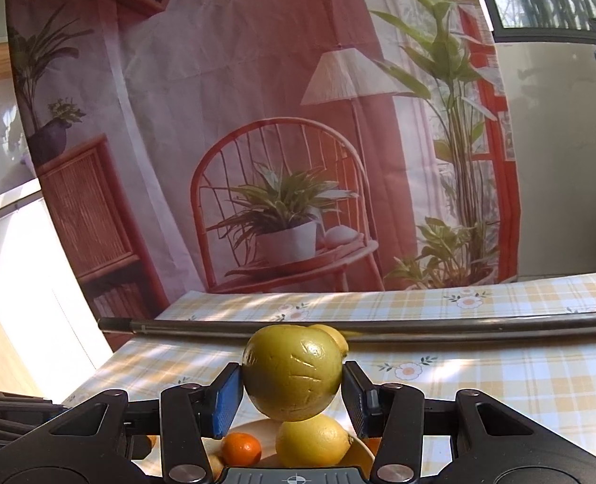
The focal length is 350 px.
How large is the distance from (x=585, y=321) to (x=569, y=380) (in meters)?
0.08

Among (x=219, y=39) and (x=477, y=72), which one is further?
(x=477, y=72)

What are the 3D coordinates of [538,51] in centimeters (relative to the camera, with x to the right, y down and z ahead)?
(91.5, -77.3, 98.3)

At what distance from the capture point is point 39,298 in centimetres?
105.9

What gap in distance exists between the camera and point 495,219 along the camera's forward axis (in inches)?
35.93

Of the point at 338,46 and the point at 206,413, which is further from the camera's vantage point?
the point at 338,46

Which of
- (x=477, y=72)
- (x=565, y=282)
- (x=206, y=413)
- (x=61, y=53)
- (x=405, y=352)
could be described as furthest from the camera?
(x=477, y=72)

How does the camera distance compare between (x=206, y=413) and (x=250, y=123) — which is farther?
(x=250, y=123)

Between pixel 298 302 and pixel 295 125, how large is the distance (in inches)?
15.59

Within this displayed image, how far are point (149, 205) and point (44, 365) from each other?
33.87 inches

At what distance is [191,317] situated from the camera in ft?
2.11

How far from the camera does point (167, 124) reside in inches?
27.62

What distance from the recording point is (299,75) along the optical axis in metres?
0.73

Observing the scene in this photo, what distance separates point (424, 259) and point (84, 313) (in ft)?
4.16

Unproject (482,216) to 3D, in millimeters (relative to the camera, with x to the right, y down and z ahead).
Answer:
(521, -85, 905)

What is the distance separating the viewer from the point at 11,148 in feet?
4.19

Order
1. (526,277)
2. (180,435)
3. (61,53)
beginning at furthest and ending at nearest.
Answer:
(526,277)
(61,53)
(180,435)

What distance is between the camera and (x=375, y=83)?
76.1cm

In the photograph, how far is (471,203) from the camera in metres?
0.89

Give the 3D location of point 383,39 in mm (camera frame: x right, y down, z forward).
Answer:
(204, -494, 733)

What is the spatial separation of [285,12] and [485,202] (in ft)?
2.35

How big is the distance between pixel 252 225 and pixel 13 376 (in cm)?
100.8

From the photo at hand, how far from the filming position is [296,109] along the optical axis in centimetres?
74.5
